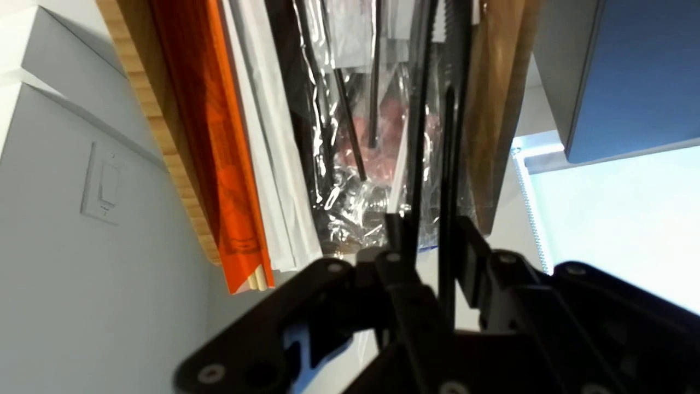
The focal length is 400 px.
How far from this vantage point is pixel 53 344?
482mm

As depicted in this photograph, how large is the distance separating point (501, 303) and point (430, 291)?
0.021 meters

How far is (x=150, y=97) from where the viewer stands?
0.168 m

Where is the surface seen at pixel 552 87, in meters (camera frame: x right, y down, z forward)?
(0.167, -0.093, 0.336)

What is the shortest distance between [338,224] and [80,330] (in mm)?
478

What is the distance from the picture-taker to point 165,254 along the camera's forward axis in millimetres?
709

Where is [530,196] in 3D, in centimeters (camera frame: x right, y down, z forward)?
(37.0, -0.5, 83.7)

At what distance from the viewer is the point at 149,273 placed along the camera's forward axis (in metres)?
0.664

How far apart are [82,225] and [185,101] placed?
1.552ft

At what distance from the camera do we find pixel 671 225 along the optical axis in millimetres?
779

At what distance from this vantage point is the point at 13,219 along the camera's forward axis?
18.17 inches

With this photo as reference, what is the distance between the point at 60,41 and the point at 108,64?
0.081 meters

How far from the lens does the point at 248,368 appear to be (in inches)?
3.25

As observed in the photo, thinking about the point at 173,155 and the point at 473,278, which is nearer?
the point at 473,278

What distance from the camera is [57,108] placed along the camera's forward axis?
0.542 metres

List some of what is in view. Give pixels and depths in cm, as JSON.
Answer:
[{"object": "orange sleeve", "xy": [219, 148], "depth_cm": 20.1}]

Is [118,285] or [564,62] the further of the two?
[118,285]
